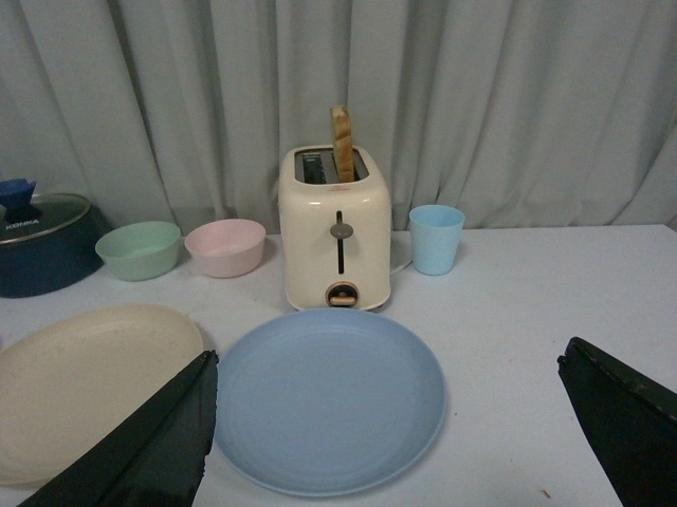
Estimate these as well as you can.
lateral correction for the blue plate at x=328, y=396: left by 1.9 centimetres
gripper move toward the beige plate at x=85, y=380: left by 27.5 centimetres, down by 26.0 centimetres, forward by 23.8 centimetres
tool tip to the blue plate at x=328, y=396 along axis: 21.5 centimetres
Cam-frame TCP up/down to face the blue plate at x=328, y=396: down
